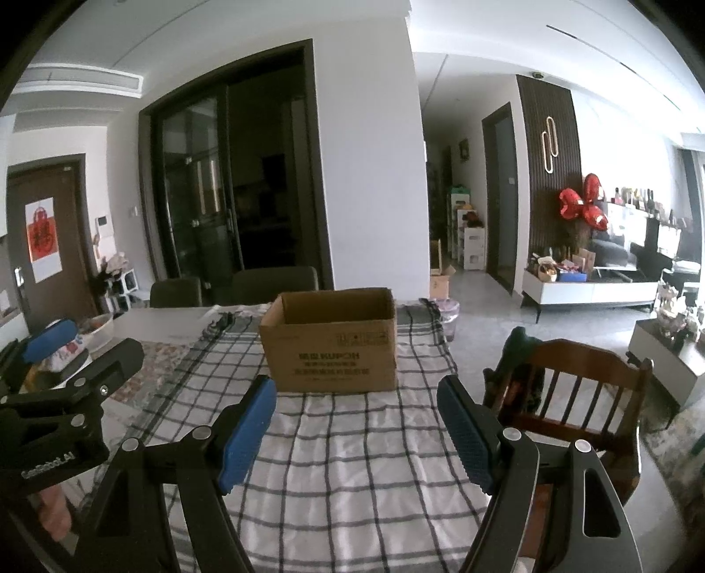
[INFO] viewer distance to the wooden chair near (573, 397): 408 mm
[INFO] distance from camera to the open brown cardboard box near (332, 341): 436 mm
[INFO] farther from camera (the table near (353, 463) vs the point at (510, 447)): The table near (353, 463)
[INFO] the table near (353, 463) → the wooden chair near (573, 397) length: 462 mm
[INFO] camera proximity the point at (507, 239) vs the point at (398, 456): The point at (398, 456)
[INFO] the point at (564, 294) distance from lens: 1847 mm
[INFO] depth at the point at (134, 194): 1554 mm
[INFO] depth diff the point at (202, 277) - the point at (408, 265): 330 mm
